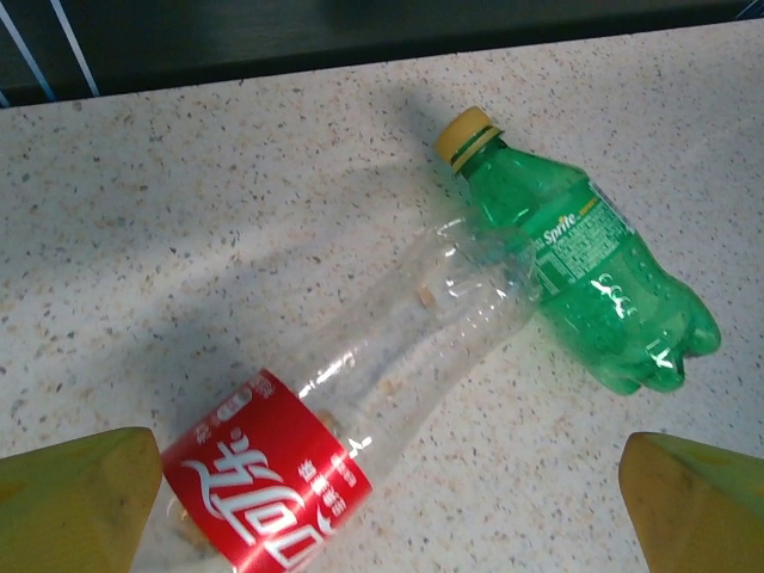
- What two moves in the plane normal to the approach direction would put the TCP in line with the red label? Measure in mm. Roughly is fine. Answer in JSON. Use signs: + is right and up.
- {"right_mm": -36, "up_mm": -42}
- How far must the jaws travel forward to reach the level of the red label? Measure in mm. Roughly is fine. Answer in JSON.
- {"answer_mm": 30}
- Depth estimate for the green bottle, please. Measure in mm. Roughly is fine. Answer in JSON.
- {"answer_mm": 206}
